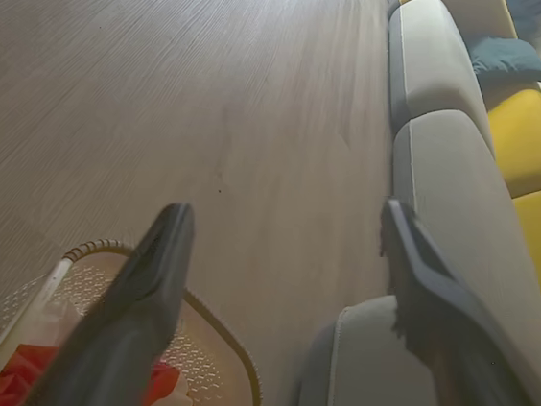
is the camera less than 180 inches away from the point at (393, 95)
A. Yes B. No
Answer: A.
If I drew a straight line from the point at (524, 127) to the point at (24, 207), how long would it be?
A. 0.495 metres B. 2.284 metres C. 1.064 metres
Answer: B.
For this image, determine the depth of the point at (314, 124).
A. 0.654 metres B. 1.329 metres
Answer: B.
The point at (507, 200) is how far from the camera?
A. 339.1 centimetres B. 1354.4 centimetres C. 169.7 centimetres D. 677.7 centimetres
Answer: C.
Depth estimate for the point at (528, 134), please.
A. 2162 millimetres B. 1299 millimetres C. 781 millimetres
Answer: A.
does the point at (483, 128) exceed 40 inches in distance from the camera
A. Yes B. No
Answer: A.
